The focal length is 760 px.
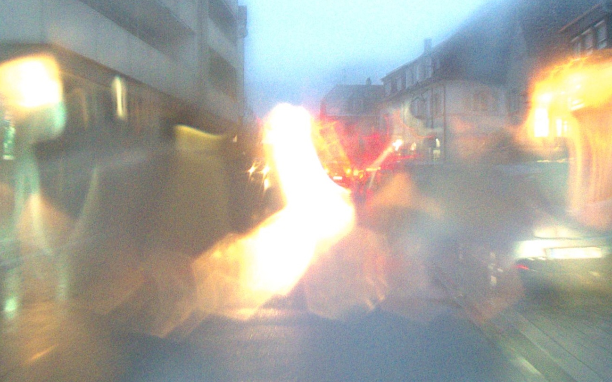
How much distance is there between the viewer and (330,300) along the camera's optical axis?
8.55 m

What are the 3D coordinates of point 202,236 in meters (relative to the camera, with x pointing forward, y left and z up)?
(27.53, 3.68, -1.55)

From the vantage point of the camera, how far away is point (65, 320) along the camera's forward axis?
24.8ft

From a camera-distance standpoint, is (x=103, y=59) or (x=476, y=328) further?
(x=103, y=59)

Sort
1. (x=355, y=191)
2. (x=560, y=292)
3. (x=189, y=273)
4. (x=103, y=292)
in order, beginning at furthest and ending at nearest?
(x=355, y=191), (x=189, y=273), (x=103, y=292), (x=560, y=292)

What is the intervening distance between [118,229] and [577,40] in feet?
65.1

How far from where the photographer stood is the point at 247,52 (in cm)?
5133

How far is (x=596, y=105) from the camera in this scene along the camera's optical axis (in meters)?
25.9

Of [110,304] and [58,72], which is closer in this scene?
[110,304]

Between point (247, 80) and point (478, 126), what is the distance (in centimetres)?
1794

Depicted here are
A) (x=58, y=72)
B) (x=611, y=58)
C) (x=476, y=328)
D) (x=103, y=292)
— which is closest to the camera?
(x=476, y=328)

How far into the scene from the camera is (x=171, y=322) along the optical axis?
23.9 ft

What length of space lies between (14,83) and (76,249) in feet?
17.9

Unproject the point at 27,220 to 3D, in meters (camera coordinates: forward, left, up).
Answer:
(20.22, 7.22, -0.72)

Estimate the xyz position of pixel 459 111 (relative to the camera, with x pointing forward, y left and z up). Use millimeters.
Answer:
(56724, -11564, 5726)

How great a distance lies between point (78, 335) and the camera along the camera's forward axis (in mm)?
6938

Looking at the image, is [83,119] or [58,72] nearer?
[58,72]

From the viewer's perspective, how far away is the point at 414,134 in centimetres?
6346

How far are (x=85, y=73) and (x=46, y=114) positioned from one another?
1.87 meters

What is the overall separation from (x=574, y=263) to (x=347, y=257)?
184 inches

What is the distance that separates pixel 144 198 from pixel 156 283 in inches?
837

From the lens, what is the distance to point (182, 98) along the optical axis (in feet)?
100

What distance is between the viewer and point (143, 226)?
18972 millimetres
